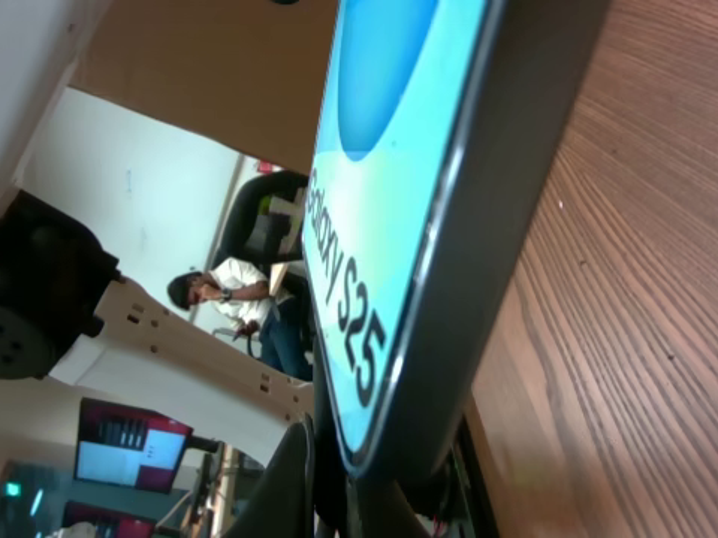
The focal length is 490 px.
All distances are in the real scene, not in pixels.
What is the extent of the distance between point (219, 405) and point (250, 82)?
556mm

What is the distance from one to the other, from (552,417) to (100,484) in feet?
6.796

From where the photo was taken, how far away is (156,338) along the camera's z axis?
1.017ft

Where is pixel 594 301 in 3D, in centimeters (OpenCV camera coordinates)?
(17.4, 2.4, 36.9)

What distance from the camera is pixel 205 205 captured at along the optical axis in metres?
2.869

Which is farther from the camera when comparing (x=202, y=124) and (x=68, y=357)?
(x=202, y=124)

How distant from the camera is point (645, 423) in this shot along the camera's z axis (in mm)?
307

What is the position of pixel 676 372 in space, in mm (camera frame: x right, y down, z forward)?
(188, 62, 298)

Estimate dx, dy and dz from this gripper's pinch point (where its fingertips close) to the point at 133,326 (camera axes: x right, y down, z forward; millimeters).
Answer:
(-138, 2, 207)

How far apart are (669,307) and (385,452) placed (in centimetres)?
32.8

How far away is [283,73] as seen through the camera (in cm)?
72.9

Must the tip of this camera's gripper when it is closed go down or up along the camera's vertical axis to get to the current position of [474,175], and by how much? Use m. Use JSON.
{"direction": "up", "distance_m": 0.041}

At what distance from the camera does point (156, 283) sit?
308.5 cm

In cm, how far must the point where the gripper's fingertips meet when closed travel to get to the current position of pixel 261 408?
26.6

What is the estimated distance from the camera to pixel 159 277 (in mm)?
3069

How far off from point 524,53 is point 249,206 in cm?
151.3

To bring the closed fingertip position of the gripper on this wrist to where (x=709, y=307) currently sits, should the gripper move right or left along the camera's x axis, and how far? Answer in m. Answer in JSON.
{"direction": "right", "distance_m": 0.208}

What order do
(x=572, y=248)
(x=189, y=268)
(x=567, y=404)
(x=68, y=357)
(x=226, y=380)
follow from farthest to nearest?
1. (x=189, y=268)
2. (x=572, y=248)
3. (x=567, y=404)
4. (x=226, y=380)
5. (x=68, y=357)

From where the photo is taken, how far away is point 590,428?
0.343 m

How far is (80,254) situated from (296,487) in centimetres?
28.5

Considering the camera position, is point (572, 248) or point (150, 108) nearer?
point (572, 248)

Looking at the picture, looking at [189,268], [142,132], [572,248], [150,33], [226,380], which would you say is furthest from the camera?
[189,268]

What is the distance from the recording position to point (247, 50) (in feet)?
2.309

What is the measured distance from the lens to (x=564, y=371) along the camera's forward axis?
0.379m

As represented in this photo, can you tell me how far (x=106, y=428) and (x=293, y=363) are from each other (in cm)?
104.7

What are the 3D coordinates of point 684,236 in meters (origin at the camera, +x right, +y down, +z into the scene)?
(0.205, -0.020, 0.317)

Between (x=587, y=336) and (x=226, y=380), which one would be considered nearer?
(x=226, y=380)
